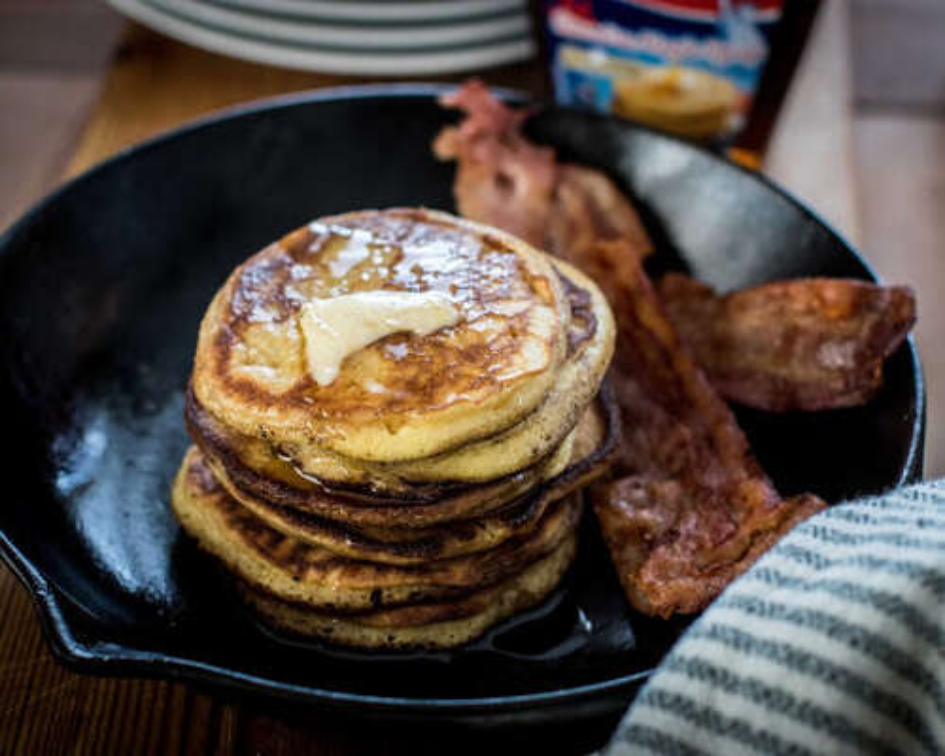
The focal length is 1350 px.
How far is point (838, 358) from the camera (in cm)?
40.7
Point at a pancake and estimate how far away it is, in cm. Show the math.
Position in the image: (475, 454)
Endpoints: (267, 477), (607, 363)
Apparent size = √((607 − 267)² + (477 − 363)²) = 359 px
True size ≈ 9.0 cm
Depth = focal length × true size ÷ apparent size = 1350 × 9.0 ÷ 359 = 33.8 cm
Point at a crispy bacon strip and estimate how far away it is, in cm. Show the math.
Position in the image: (679, 465)
Endpoints: (626, 246), (709, 601)
Apparent size = √((709 − 626)² + (601 − 246)²) = 365 px
True size ≈ 10.6 cm
Depth = focal length × true size ÷ apparent size = 1350 × 10.6 ÷ 365 = 39.2 cm
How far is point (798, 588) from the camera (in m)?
0.284
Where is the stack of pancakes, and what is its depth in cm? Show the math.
Position in the image: (395, 433)
Endpoints: (240, 588), (569, 267)
Apparent size = √((569 − 240)² + (588 − 267)²) = 460 px
True size ≈ 11.9 cm
Depth = focal length × true size ÷ apparent size = 1350 × 11.9 ÷ 460 = 34.9 cm
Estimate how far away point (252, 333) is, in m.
0.356
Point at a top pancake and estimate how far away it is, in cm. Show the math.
Position in the image: (397, 365)
Endpoints: (197, 361), (567, 316)
Apparent size = √((567 − 197)² + (361 − 316)²) = 373 px
True size ≈ 9.6 cm
Depth = focal length × true size ÷ apparent size = 1350 × 9.6 ÷ 373 = 34.7 cm
